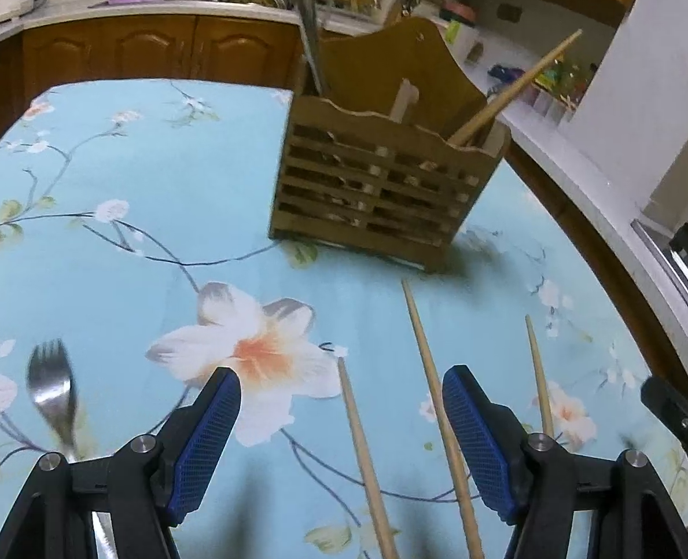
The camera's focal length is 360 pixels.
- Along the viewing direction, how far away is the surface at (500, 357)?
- 26.0 cm.
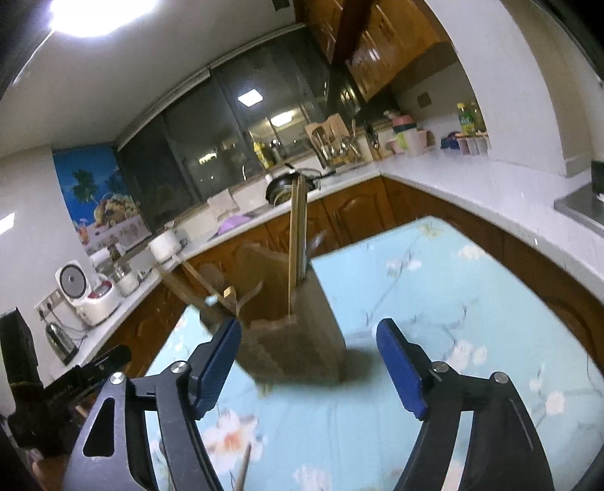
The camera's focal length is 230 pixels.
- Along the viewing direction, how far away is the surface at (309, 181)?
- 131.0 cm.
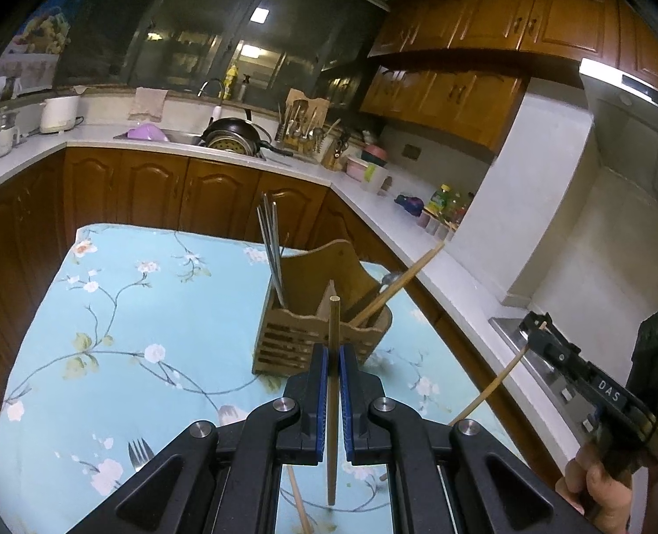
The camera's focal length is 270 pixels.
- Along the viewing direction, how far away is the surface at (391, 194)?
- 170.9 cm.
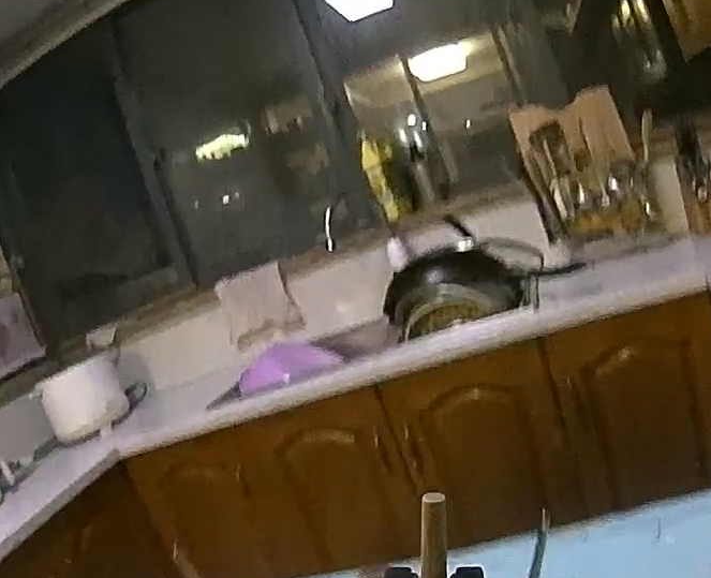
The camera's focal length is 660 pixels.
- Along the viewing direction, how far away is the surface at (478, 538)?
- 135.5 cm.
